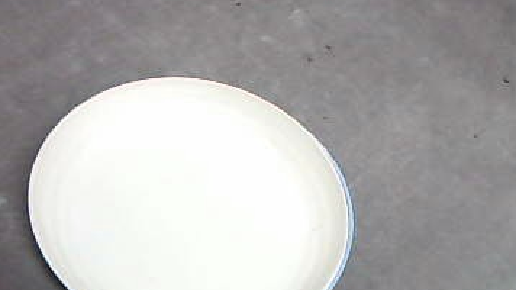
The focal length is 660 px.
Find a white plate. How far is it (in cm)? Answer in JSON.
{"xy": [193, 212], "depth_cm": 45.4}
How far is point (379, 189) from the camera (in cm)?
50.5
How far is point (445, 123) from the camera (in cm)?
55.6
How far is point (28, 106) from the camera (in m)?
0.474
